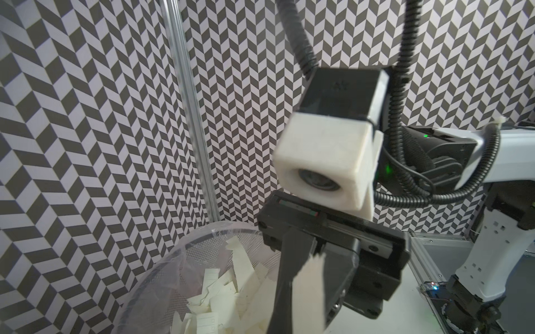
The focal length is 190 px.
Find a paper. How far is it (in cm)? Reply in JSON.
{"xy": [207, 320], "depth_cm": 29.8}
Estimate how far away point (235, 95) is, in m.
0.554
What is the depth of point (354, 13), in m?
0.456
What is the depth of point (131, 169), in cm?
38.8
